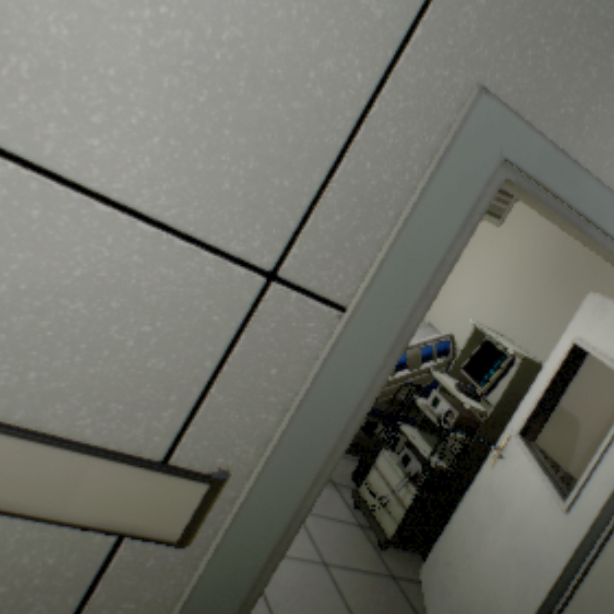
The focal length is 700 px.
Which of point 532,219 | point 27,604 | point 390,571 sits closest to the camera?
point 27,604

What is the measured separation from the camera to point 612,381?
4221 mm

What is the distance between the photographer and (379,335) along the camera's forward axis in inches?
64.4

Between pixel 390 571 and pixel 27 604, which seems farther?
pixel 390 571

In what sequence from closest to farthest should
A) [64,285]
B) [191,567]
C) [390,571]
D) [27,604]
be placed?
[64,285]
[27,604]
[191,567]
[390,571]

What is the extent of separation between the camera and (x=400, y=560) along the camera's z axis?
4376 millimetres

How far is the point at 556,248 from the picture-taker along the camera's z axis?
16.7 feet

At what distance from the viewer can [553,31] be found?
1.53 metres

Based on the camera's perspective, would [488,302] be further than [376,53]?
Yes

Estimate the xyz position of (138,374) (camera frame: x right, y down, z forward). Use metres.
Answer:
(-0.33, 0.14, 1.52)

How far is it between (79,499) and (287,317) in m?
0.55

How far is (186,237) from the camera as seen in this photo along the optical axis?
145cm

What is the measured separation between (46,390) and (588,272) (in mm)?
4139

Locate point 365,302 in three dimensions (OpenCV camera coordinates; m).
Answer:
(0.15, -0.01, 1.59)

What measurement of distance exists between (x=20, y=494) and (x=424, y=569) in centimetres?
325

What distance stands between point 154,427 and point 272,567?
52cm

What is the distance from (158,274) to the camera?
4.79 feet

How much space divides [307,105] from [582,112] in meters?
0.71

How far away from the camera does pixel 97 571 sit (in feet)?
5.46

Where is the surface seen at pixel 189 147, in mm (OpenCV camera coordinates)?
(-209, -303, 1388)

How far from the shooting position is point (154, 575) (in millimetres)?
1717

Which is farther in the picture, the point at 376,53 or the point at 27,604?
the point at 27,604

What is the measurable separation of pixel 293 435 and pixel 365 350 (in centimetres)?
26
